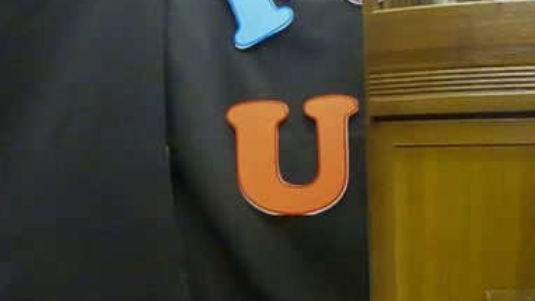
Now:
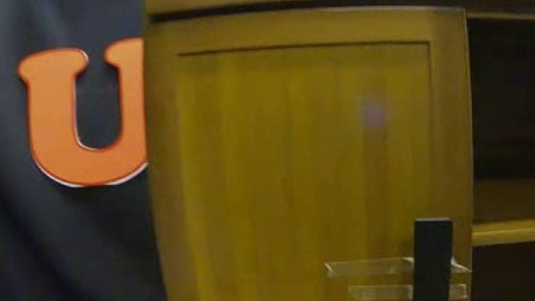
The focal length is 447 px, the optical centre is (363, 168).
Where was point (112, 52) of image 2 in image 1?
[310, 106]
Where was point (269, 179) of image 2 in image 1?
[455, 235]
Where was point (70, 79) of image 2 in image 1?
[273, 126]
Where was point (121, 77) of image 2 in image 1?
[318, 128]
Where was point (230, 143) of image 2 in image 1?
[429, 210]
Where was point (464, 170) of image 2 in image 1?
out of view
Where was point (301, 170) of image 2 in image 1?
[477, 230]
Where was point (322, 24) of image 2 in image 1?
[495, 131]
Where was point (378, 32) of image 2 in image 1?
[533, 137]
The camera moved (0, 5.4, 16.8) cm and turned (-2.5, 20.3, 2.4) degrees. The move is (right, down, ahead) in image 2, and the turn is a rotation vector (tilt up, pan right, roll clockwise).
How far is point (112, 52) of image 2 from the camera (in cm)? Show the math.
In image 1: (310, 106)
Lens distortion: too large to triangulate
Depth ≈ 69.1 cm
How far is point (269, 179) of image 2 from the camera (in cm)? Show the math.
In image 1: (455, 235)
Lens distortion: too large to triangulate
Depth ≈ 34.1 cm
